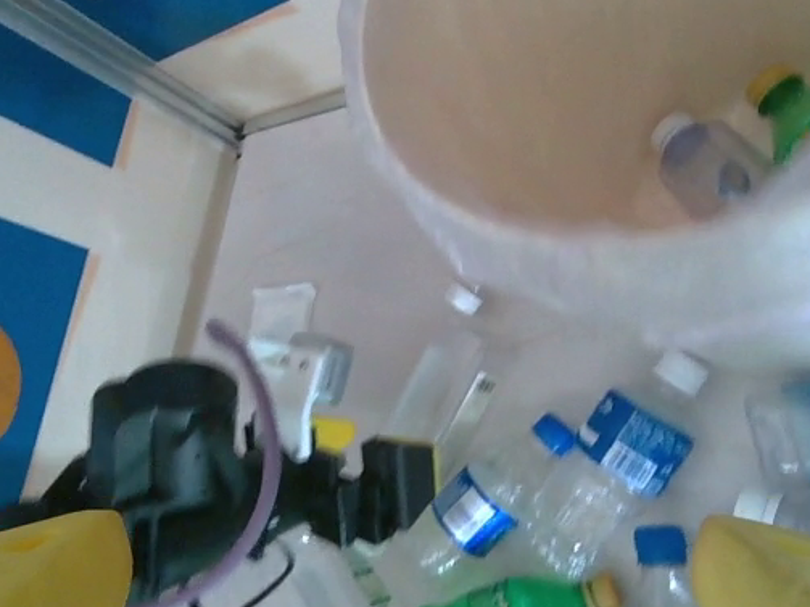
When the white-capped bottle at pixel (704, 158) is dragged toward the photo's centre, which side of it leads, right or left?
left

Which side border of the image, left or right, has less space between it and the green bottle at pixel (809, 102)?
right

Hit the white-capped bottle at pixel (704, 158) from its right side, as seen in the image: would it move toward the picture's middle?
yes

